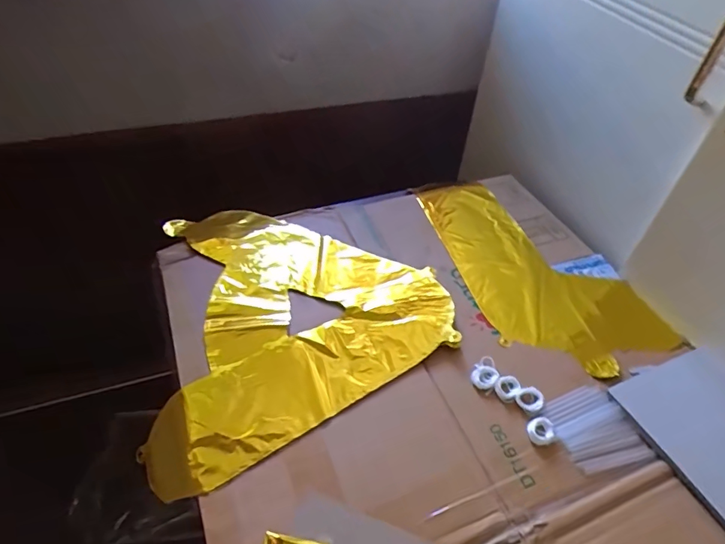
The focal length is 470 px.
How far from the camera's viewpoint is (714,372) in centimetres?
52.9

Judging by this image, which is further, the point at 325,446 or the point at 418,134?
the point at 418,134

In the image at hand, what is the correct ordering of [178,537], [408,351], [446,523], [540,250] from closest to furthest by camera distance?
[446,523] < [408,351] < [540,250] < [178,537]

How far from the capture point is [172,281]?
2.090 ft

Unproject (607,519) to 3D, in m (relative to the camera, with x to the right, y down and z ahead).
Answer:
(0.220, 0.223, 0.422)

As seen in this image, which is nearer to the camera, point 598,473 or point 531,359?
point 598,473

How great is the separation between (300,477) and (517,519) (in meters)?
0.20

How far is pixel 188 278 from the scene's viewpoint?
2.079 ft

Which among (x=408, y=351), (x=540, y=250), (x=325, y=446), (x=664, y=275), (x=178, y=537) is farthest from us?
(x=178, y=537)

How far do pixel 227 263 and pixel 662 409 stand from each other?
538 mm

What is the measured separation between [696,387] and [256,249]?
1.804 ft

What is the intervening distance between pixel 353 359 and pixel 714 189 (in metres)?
0.45

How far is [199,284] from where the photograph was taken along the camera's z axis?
0.63 meters

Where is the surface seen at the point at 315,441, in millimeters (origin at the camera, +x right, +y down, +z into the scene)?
(-46, 165, 456)

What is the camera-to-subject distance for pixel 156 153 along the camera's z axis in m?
1.03

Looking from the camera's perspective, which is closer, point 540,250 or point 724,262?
point 724,262

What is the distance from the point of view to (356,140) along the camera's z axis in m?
1.18

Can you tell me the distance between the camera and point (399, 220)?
2.305 ft

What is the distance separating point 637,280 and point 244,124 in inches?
31.99

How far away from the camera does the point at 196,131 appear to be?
3.267 ft

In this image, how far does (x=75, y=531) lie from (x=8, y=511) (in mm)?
112

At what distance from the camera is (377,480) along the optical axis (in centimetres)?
44.0

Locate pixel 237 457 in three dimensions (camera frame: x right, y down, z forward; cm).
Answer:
(-11.8, 17.5, 44.3)
